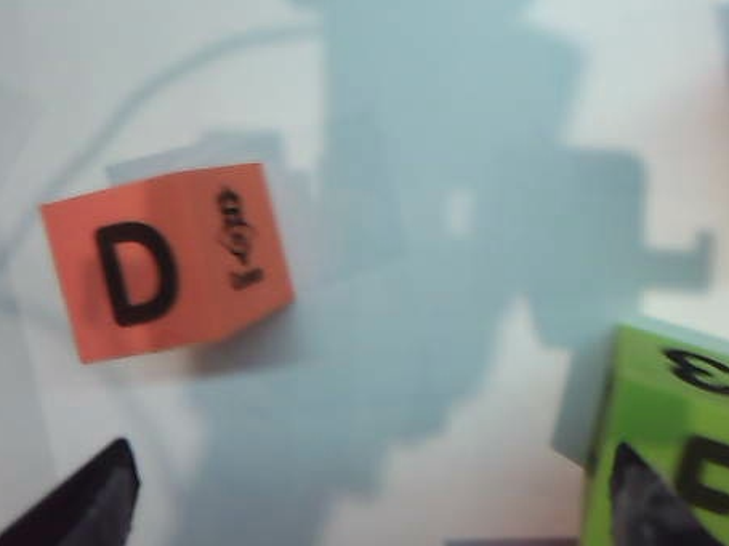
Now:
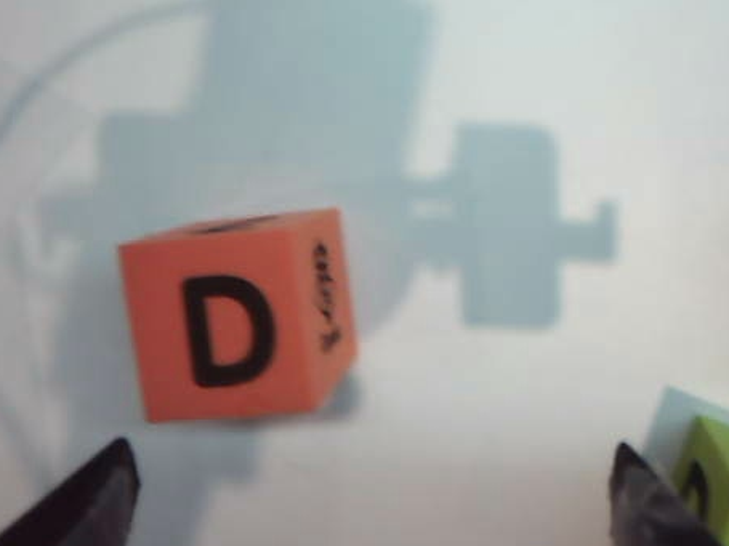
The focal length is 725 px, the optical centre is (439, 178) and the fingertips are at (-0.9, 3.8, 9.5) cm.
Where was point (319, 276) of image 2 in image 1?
[228, 220]
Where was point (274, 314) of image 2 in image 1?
[176, 255]
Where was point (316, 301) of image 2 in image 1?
[224, 243]
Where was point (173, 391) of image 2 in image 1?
[99, 332]
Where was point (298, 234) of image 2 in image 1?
[195, 181]
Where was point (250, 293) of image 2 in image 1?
[153, 237]
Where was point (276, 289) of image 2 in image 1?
[175, 232]
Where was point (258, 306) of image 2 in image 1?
[162, 249]
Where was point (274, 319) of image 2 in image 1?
[176, 260]
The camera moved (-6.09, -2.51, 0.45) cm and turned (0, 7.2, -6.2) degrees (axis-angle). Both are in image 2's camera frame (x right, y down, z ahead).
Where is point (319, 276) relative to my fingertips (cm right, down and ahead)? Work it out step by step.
In image 1: (228, 220)
Lens distortion: small
With the camera's turn undone = (228, 220) rotated by (0, -7.2, 6.2) degrees = (121, 193)
Shift in x = 121 − 319 = -198 px
Pixels from centre = 121 − 439 = -318 px
Depth = (focal length × move right − pixels from centre × move ahead) ÷ shift = (725 × (-6.09) − (-318) × 0.45) ÷ (-198) = (-4415.25 − (-143.1)) ÷ (-198) = -4272.15 ÷ (-198) = 21.6 cm
Right of the camera = (x − centre x) × depth ÷ focal length = (319 − 439) × 21.6 ÷ 725 = -3.6 cm
Down from the camera = (y − centre y) × depth ÷ focal length = (276 − 178) × 21.6 ÷ 725 = 2.9 cm
From the fingertips = (right, down, depth) − fingertips = (-3.6, 2.9, 21.6) − (-0.9, 3.8, 9.5) = (-2.7, -0.9, 12.1) cm
Would the fingertips close on that exact spot? no
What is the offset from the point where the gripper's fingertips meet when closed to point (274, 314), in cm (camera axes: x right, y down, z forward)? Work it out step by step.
In image 1: (176, 255)
Lens distortion: small
With the camera's turn undone = (176, 255) rotated by (0, -7.2, 6.2) degrees = (60, 224)
Shift in x = 60 − 274 = -214 px
Pixels from centre = 60 − 439 = -379 px
Depth = (focal length × move right − pixels from centre × move ahead) ÷ shift = (725 × (-6.09) − (-379) × 0.45) ÷ (-214) = (-4415.25 − (-170.55)) ÷ (-214) = -4244.7 ÷ (-214) = 19.8 cm
Right of the camera = (x − centre x) × depth ÷ focal length = (274 − 439) × 19.8 ÷ 725 = -4.5 cm
Down from the camera = (y − centre y) × depth ÷ focal length = (314 − 178) × 19.8 ÷ 725 = 3.7 cm
From the fingertips = (right, down, depth) − fingertips = (-4.5, 3.7, 19.8) − (-0.9, 3.8, 9.5) = (-3.6, -0.1, 10.3) cm
Would the fingertips close on that exact spot? no
